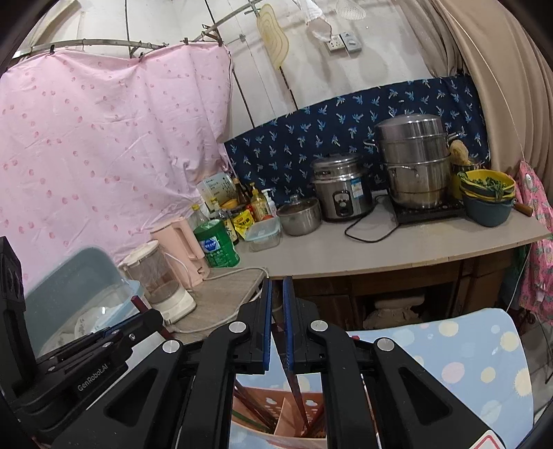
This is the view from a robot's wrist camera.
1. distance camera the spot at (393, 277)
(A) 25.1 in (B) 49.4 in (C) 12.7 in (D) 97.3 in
A
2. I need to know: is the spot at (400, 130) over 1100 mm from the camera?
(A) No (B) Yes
A
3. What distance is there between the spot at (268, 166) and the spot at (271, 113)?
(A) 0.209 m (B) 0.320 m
B
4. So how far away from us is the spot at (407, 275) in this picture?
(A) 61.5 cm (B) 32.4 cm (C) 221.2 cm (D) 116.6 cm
A
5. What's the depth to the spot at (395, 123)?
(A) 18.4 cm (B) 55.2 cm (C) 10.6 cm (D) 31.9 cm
B
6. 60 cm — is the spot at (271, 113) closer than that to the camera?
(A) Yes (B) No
B
